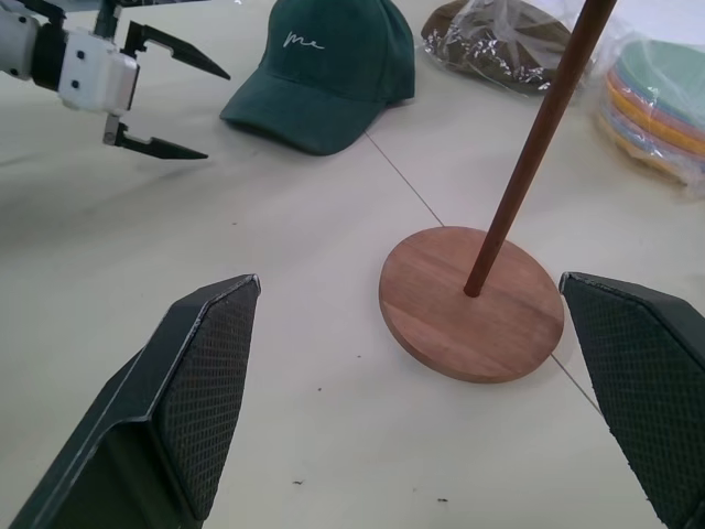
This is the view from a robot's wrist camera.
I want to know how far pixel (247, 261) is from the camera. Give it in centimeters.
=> I'd say 35.4 cm.
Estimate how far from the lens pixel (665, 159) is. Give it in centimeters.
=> Pixel (665, 159) sits about 46.5 cm away.
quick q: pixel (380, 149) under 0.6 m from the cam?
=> yes
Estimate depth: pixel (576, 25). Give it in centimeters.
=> That's 20.2 cm.
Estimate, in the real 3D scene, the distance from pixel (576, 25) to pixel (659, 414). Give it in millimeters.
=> About 198 mm.
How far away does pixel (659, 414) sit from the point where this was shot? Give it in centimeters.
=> Roughly 7.0 cm from the viewpoint.
